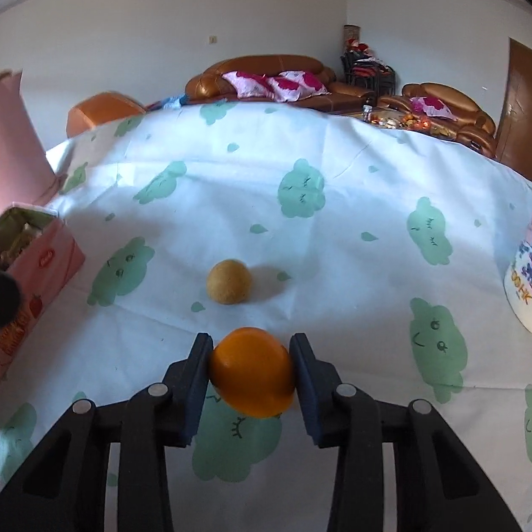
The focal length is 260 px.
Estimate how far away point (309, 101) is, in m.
2.014
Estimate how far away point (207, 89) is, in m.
1.883
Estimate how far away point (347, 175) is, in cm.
21.2
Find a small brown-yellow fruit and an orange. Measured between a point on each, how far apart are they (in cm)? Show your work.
Small brown-yellow fruit: pixel (228, 281), depth ≈ 14.3 cm
Orange: pixel (249, 365), depth ≈ 9.5 cm
Difference across the image ≈ 3.3 cm
Depth difference = 14.3 - 9.5 = 4.8 cm
Straight-line distance = √(difference across the image² + depth difference²) = √(3.3² + 4.8²) = 5.8 cm
